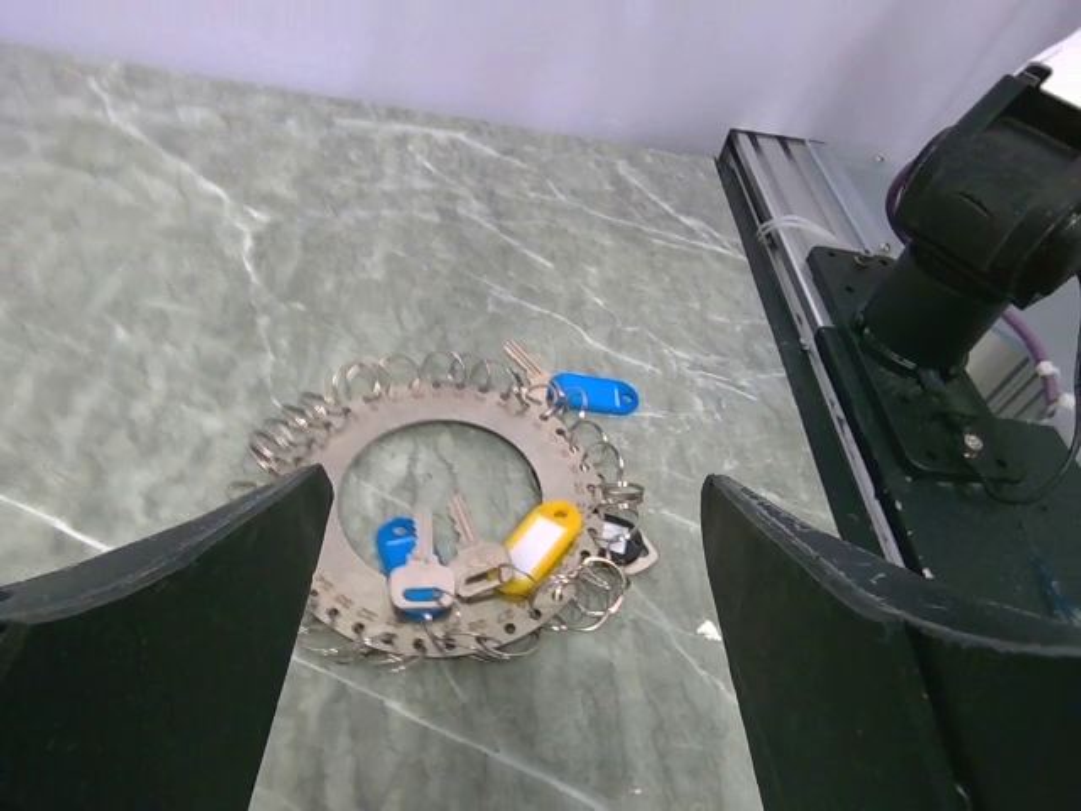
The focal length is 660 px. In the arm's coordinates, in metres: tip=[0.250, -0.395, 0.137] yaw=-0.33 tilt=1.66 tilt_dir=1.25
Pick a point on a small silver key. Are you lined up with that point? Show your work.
Small silver key: at (423, 583)
Spot straight below the gripper: (480, 696)
Error right in the picture ≈ -0.026 m
Error up in the picture ≈ 0.038 m
Picture right, in the arm's axes = (cos(yaw), sin(yaw)) = (cos(-0.33), sin(-0.33)) = (0.946, -0.324)
Picture up, in the arm's axes = (-sin(yaw), cos(yaw)) = (0.324, 0.946)
Move = error right · picture right + error up · picture up = -0.026 · (0.946, -0.324) + 0.038 · (0.324, 0.946) = (-0.012, 0.044) m
Target = tip + move = (0.250, -0.395) + (-0.012, 0.044) = (0.238, -0.351) m
Distance to move = √((-0.012)² + 0.044²) = 0.046 m
Lined up (within 0.02 m)? 0.046 ≥ 0.02, so no
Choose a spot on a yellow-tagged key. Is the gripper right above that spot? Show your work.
Yellow-tagged key: at (543, 539)
Spot straight below the gripper: (480, 696)
Error right in the picture ≈ 0.020 m
Error up in the picture ≈ 0.059 m
Picture right, in the arm's axes = (cos(yaw), sin(yaw)) = (cos(-0.33), sin(-0.33)) = (0.946, -0.324)
Picture up, in the arm's axes = (-sin(yaw), cos(yaw)) = (0.324, 0.946)
Move = error right · picture right + error up · picture up = 0.020 · (0.946, -0.324) + 0.059 · (0.324, 0.946) = (0.038, 0.049) m
Target = tip + move = (0.250, -0.395) + (0.038, 0.049) = (0.288, -0.346) m
Distance to move = √(0.038² + 0.049²) = 0.062 m
Lined up (within 0.02 m)? 0.062 ≥ 0.02, so no
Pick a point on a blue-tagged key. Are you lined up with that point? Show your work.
Blue-tagged key: at (396, 539)
Spot straight below the gripper: (480, 696)
Error right in the picture ≈ -0.039 m
Error up in the picture ≈ 0.058 m
Picture right, in the arm's axes = (cos(yaw), sin(yaw)) = (cos(-0.33), sin(-0.33)) = (0.946, -0.324)
Picture up, in the arm's axes = (-sin(yaw), cos(yaw)) = (0.324, 0.946)
Move = error right · picture right + error up · picture up = -0.039 · (0.946, -0.324) + 0.058 · (0.324, 0.946) = (-0.018, 0.068) m
Target = tip + move = (0.250, -0.395) + (-0.018, 0.068) = (0.232, -0.327) m
Distance to move = √((-0.018)² + 0.068²) = 0.070 m
Lined up (within 0.02 m)? 0.070 ≥ 0.02, so no
